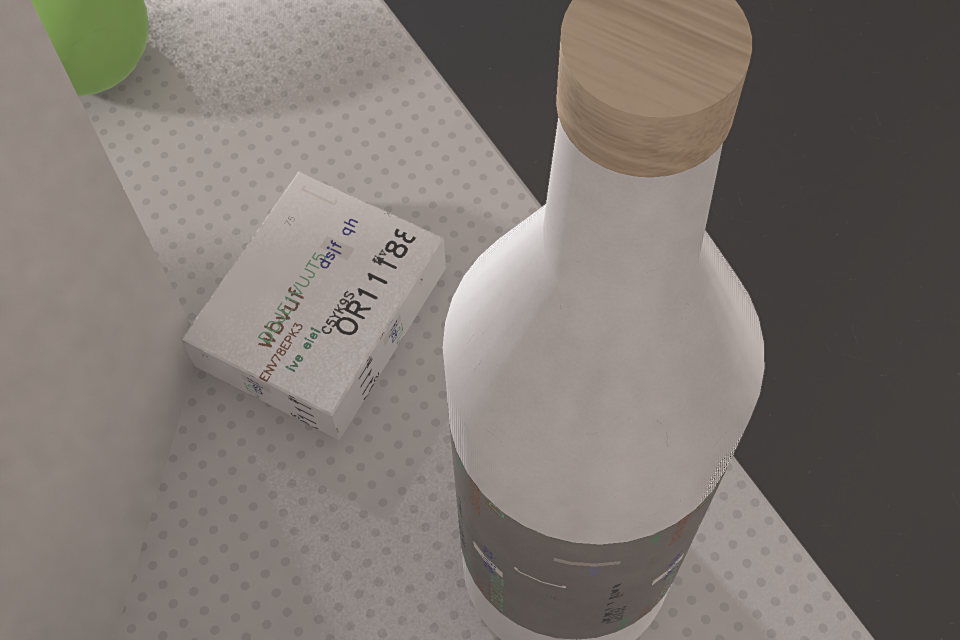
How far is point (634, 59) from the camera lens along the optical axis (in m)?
0.20

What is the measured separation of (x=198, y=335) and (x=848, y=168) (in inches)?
42.42

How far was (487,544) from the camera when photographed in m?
0.37

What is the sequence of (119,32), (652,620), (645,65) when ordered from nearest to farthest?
(645,65), (652,620), (119,32)

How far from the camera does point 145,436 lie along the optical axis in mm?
464

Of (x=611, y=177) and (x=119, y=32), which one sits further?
(x=119, y=32)

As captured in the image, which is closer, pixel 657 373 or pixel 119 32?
pixel 657 373

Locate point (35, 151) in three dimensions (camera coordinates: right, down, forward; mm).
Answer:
(-117, -44, 342)

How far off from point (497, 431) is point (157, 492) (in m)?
0.24

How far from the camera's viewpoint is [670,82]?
0.655 feet

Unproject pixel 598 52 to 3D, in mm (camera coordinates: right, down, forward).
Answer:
(19, -42, 202)

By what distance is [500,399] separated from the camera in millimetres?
285

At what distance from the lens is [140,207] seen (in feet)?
1.78

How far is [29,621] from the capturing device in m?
0.39

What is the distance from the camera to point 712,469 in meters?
0.30

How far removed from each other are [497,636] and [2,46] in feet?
0.86

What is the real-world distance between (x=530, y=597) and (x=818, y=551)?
91.3cm
